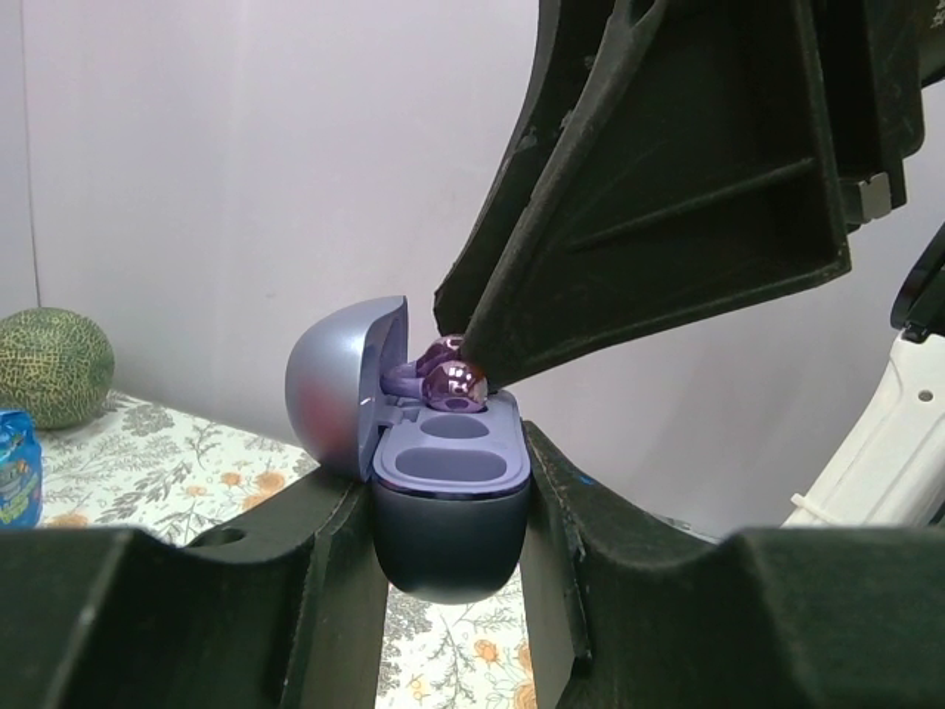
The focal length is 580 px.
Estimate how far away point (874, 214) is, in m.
0.12
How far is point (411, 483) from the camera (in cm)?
9.0
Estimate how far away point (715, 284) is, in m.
0.12
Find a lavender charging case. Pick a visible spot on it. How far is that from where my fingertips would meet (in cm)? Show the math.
Where the fingertips would meet: at (455, 430), depth ≈ 14.9 cm
Lavender charging case: at (437, 545), depth ≈ 8.9 cm
Forward = object depth - fingertip depth = 8.9 - 14.9 = -6.0 cm
Right of the fingertips ≈ -0.2 cm
Down from the fingertips ≈ 1.1 cm
Total distance = √(forward² + right² + down²) = √((-6.0)² + (-0.2)² + 1.1²) = 6.1 cm
